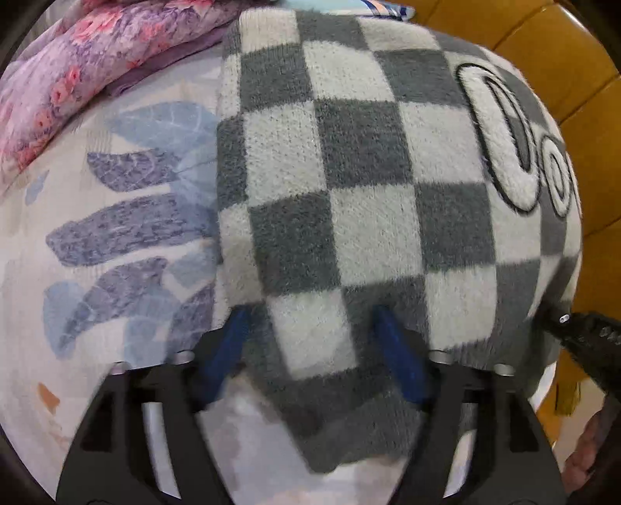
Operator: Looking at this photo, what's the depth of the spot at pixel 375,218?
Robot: About 115 millimetres.
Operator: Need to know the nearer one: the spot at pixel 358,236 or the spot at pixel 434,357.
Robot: The spot at pixel 434,357 is closest.
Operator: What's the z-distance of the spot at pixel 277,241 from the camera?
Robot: About 119 millimetres.
